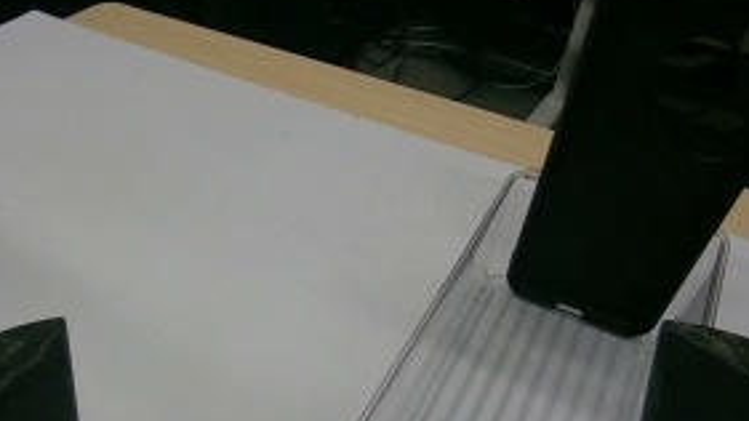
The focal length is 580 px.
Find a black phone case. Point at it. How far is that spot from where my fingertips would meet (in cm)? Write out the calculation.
Where the fingertips would meet: at (351, 333), depth: about 11.2 cm
Black phone case: at (705, 54), depth: about 21.9 cm
Ahead = object depth - fingertip depth = 21.9 - 11.2 = 10.7 cm
Right of the fingertips: about 14.3 cm
Down from the fingertips: about -10.0 cm
Distance = sqrt(ahead^2 + right^2 + down^2) = sqrt(10.7^2 + 14.3^2 + (-10.0)^2) = 20.5 cm
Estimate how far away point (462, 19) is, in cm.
194.4
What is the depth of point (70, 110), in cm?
48.2
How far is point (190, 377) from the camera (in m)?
0.30
